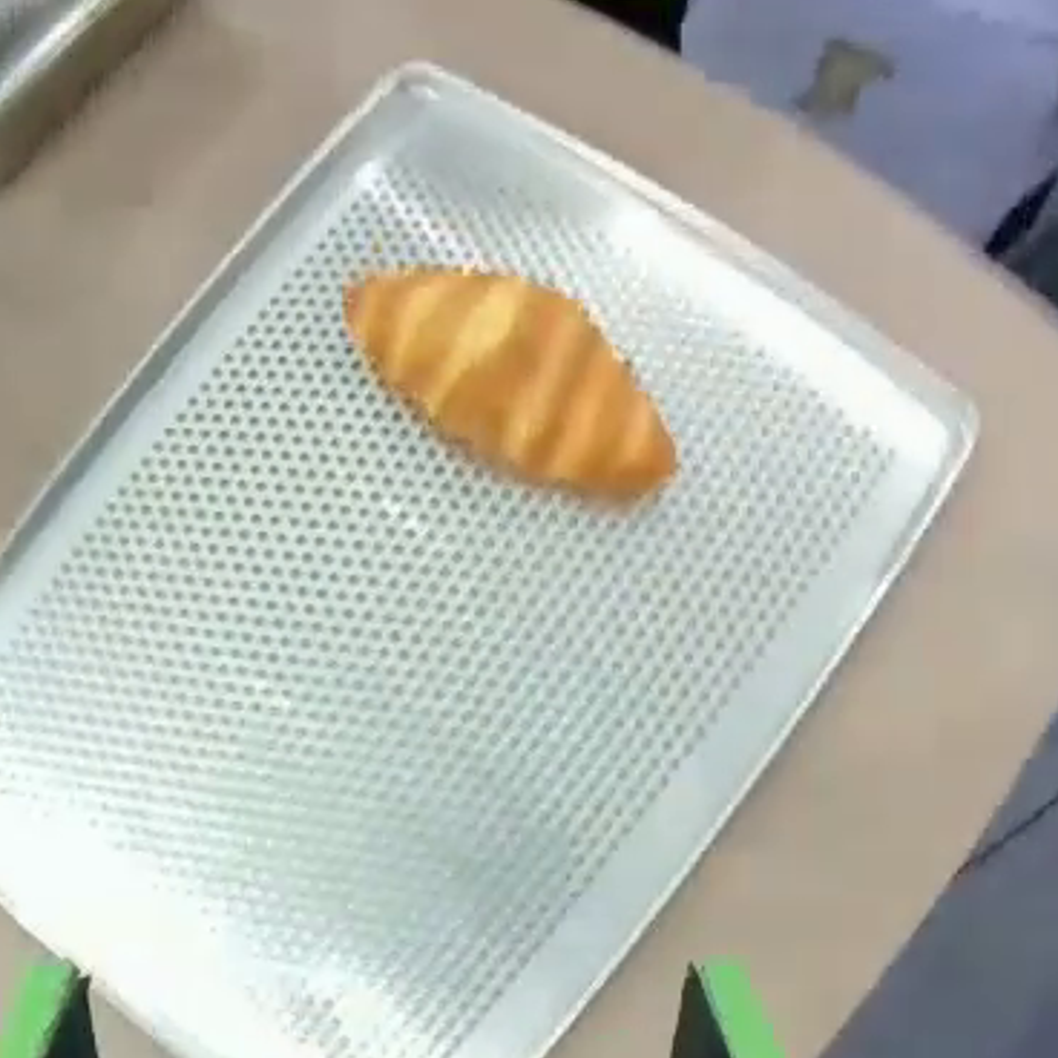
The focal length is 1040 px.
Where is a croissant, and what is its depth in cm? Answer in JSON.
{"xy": [504, 375], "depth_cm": 37.2}
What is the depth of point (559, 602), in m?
0.41
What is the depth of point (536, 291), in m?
0.38
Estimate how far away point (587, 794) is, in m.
0.40
